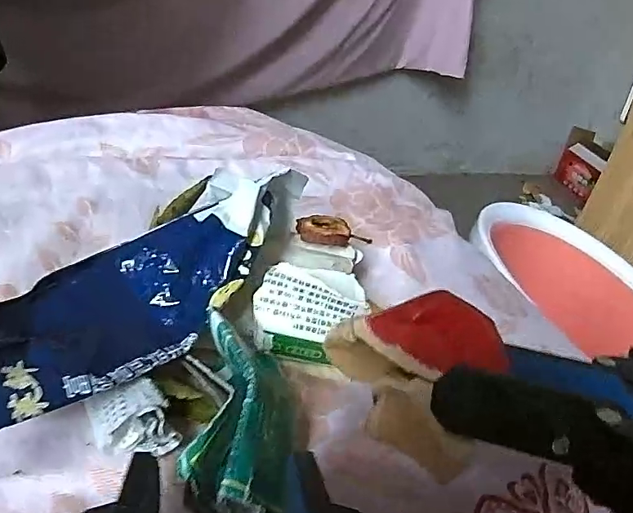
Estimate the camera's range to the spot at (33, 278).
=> Roughly 6.7 inches.
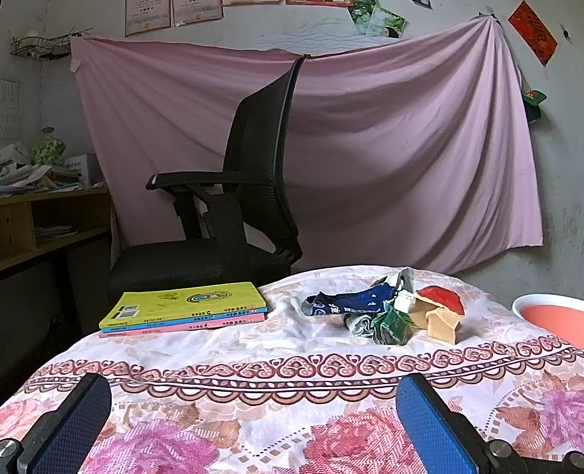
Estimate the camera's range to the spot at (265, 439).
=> Roughly 7.1 inches.
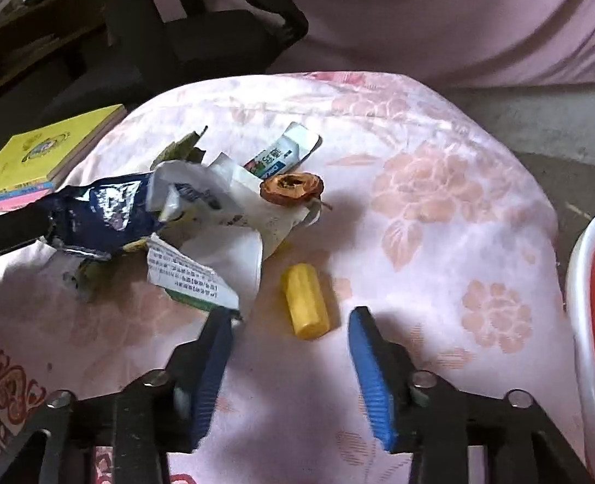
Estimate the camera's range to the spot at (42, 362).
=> Roughly 4.5 inches.
